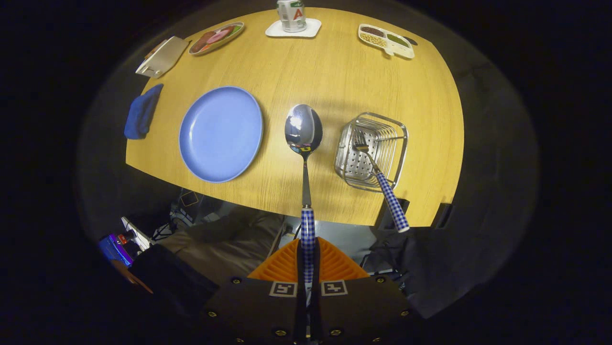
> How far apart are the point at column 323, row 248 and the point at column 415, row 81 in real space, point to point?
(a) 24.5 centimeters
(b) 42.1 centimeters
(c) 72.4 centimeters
b
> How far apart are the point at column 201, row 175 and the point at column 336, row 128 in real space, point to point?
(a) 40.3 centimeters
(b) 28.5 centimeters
b
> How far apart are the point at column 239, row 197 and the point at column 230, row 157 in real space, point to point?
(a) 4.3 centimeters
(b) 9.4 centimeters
b
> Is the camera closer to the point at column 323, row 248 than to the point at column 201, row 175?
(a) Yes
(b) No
a
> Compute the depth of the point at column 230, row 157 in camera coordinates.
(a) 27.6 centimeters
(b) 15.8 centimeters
a
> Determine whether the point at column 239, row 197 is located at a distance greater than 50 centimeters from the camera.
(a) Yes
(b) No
b
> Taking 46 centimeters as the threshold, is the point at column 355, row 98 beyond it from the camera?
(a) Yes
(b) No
b
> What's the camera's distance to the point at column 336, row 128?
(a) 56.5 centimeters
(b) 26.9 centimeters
b
